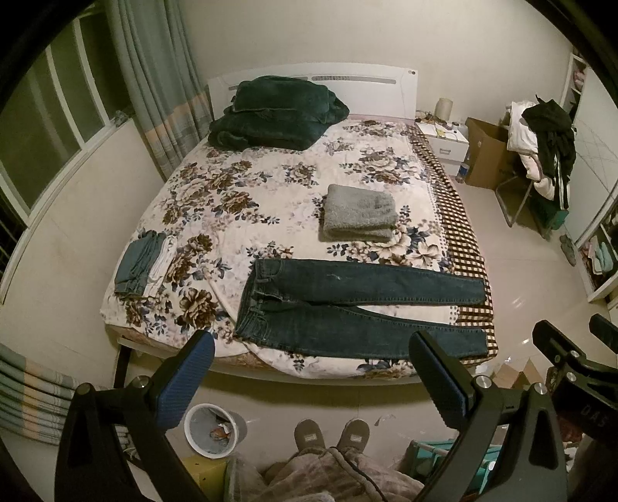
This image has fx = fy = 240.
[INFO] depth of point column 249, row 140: 54.1 in
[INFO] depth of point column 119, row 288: 31.2 in
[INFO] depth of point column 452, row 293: 31.1 in
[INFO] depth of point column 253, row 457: 33.2 in
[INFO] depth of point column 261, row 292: 32.8 in
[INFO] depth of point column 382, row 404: 39.3 in
